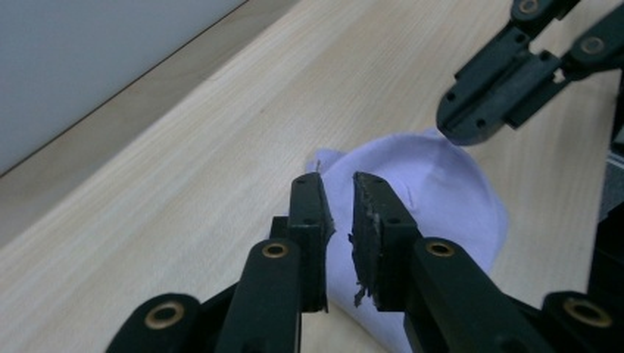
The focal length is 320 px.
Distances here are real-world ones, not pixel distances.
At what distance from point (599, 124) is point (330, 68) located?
189mm

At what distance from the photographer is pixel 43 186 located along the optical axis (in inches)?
5.84

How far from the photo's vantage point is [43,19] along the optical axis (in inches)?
4.86

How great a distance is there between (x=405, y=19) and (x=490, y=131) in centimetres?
17.5

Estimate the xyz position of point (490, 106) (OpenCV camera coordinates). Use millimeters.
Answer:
(63, -25, 112)

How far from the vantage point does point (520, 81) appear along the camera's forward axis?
107 mm

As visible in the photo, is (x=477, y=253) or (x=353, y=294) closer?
(x=353, y=294)

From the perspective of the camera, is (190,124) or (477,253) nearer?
(477,253)

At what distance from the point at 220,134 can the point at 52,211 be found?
0.275ft

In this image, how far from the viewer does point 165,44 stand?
0.19m

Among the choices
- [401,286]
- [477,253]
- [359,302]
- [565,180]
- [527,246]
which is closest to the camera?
[401,286]

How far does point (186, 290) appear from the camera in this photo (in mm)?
134

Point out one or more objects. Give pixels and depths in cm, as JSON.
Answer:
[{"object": "cloth", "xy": [442, 199], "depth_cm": 15.1}]

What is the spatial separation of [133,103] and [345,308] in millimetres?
155

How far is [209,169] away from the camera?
0.537ft

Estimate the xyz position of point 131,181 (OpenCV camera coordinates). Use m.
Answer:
(-0.088, 0.002, 0.155)

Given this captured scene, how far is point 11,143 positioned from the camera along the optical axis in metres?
0.14

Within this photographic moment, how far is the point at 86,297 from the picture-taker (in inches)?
5.02
